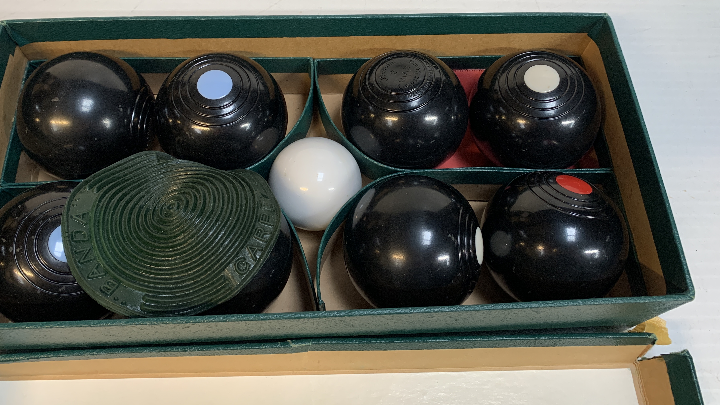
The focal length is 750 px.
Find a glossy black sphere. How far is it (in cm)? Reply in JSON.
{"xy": [554, 238], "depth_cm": 37.2}
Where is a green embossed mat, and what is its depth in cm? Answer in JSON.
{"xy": [167, 235], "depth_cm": 35.2}
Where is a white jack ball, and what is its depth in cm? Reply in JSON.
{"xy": [314, 180], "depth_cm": 40.4}
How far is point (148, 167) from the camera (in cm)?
37.4
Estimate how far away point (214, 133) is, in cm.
39.8
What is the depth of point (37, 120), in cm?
40.2
